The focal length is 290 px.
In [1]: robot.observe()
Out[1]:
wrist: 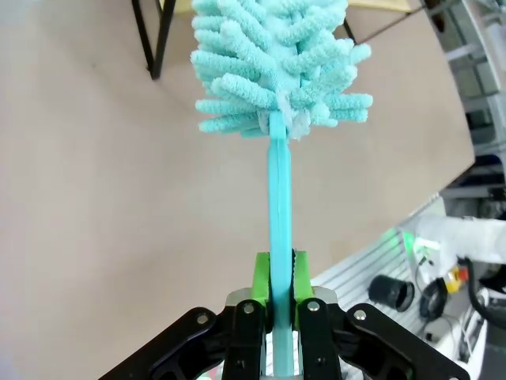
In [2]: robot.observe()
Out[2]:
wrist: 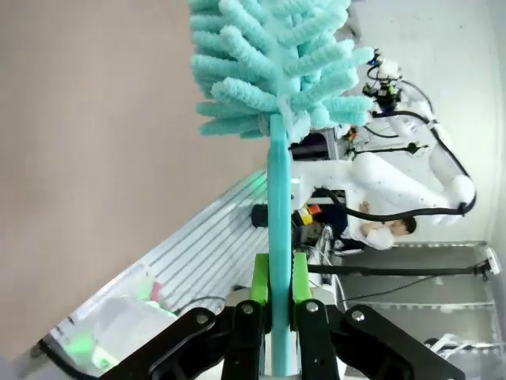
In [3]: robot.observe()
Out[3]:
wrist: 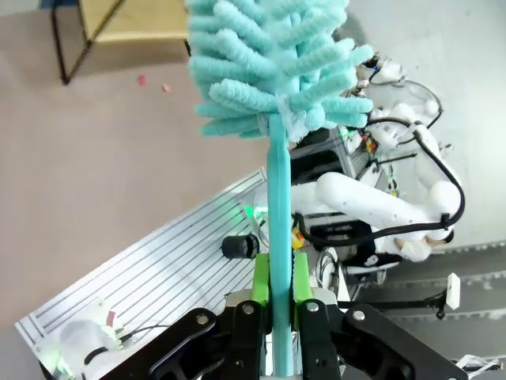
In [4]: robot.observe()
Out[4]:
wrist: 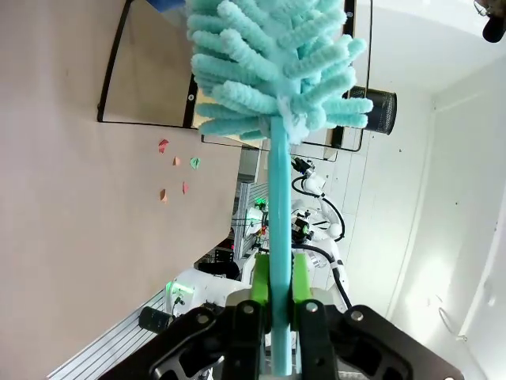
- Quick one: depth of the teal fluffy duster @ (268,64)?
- 115 millimetres.
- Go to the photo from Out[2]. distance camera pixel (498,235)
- 2822 millimetres.
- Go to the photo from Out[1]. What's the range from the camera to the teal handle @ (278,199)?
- 120 millimetres.
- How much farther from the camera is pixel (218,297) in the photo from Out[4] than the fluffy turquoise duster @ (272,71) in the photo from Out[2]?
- 895 millimetres.
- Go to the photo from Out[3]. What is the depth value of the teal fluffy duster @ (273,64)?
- 112 millimetres.
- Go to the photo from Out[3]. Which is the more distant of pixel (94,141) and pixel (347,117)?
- Pixel (94,141).
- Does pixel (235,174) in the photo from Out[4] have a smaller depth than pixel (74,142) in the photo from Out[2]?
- No.
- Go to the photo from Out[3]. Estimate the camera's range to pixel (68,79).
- 487 millimetres.
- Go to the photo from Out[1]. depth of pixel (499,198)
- 1334 millimetres.
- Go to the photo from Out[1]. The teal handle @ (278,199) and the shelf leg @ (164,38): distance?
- 244 millimetres.
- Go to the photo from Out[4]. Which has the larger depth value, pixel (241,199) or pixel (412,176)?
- Pixel (412,176).
